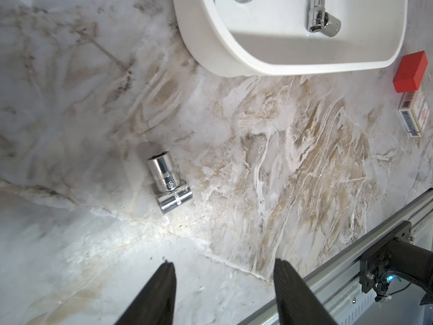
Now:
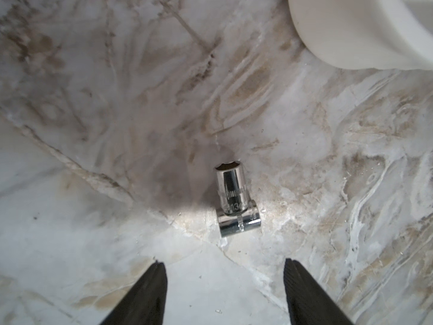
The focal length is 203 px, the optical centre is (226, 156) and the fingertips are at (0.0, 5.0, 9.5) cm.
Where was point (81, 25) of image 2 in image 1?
out of view
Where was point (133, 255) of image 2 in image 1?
[81, 258]
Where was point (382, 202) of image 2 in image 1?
[271, 164]
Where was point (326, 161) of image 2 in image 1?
[229, 141]
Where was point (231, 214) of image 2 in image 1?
[168, 192]
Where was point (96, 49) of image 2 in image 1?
[15, 70]
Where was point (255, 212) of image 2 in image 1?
[186, 187]
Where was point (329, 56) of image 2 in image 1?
[214, 69]
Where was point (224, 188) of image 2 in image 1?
[158, 172]
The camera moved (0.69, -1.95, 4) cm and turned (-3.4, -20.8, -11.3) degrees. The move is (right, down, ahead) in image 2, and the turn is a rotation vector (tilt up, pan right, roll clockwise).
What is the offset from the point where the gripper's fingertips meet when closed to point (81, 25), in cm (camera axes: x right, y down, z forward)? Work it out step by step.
Match in image 1: out of view, so can't triangulate
Estimated depth ≈ 10.0 cm
Right of the camera ≈ -7.1 cm
Down from the camera ≈ -6.1 cm
Offset = (right, down, depth) - fingertips = (-7.1, -6.1, 10.0) - (0.0, 5.0, 9.5) = (-7.1, -11.1, 0.5) cm
Between the fingers? no
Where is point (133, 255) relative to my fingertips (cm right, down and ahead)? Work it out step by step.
Match in image 1: (81, 258)
Lens distortion: small
Without the rotation = (81, 258) rotated by (3.4, 20.8, 11.3) degrees = (162, 210)
Parallax in y = 210 - 255 = -45 px
Pixels from centre = 210 - 156 = 54 px
Depth = (focal length * move down - pixels from centre * move ahead) / parallax = (203 * (-1.95) - 54 * 4) / (-45) = (-395.85 - 216) / (-45) = -611.85 / (-45) = 13.6 cm
Right of the camera ≈ -6.2 cm
Down from the camera ≈ 6.2 cm
Offset = (right, down, depth) - fingertips = (-6.2, 6.2, 13.6) - (0.0, 5.0, 9.5) = (-6.2, 1.2, 4.1) cm
Between the fingers? no
